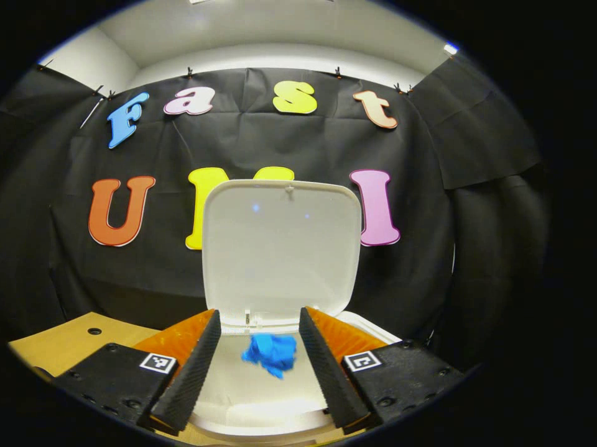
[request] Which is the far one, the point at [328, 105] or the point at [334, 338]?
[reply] point at [328, 105]
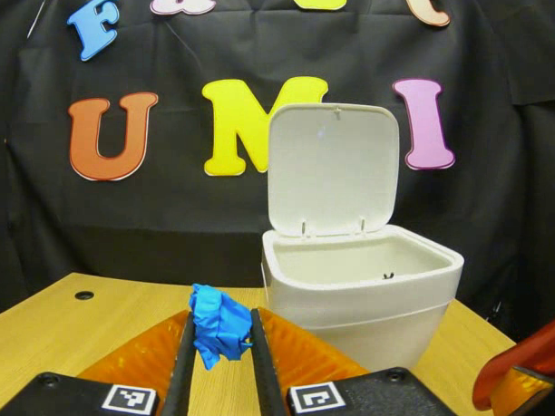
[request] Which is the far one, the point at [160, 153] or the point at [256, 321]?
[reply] point at [160, 153]
